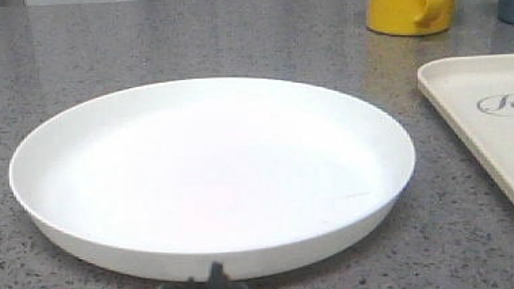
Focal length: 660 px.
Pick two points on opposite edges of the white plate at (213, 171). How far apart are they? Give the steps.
Actual size: about 17.3 cm
Opposite edges: (13, 191), (414, 167)
Apparent size = sqrt((414 - 13)^2 + (191 - 167)^2) = 402 px
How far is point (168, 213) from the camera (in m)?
0.302
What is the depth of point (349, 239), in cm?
25.9
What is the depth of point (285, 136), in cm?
37.0
